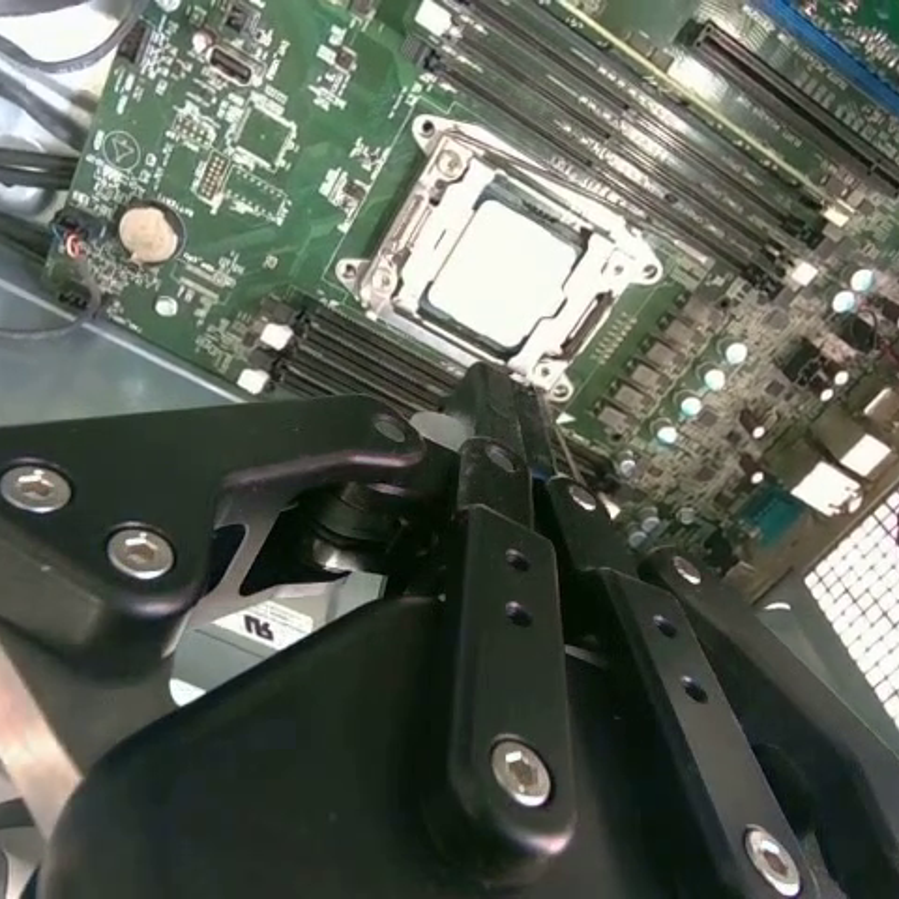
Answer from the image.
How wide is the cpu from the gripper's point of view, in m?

0.043 meters

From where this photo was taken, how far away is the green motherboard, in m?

0.252 meters

